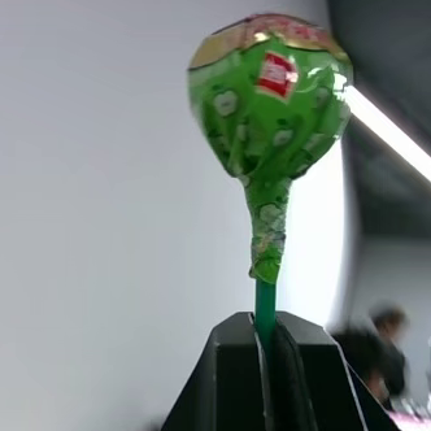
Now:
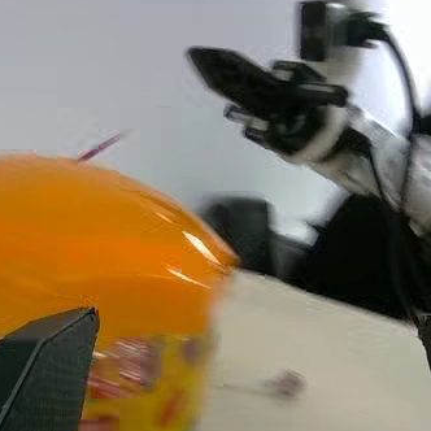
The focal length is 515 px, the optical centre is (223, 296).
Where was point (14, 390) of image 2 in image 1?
on the gripper
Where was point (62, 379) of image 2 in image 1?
on the gripper
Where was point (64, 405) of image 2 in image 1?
on the gripper
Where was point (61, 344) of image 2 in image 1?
on the gripper
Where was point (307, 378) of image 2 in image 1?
out of view
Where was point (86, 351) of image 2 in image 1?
on the gripper
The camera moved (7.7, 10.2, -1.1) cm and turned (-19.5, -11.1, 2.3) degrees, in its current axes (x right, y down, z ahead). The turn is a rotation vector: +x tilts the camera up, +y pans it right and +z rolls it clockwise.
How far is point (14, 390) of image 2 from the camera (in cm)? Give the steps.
Same point in image 1: it moves with the camera, so can't triangulate
Estimated depth ≈ 6.6 cm
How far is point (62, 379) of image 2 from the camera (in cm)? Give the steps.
Same point in image 1: it moves with the camera, so can't triangulate
Estimated depth ≈ 8.2 cm
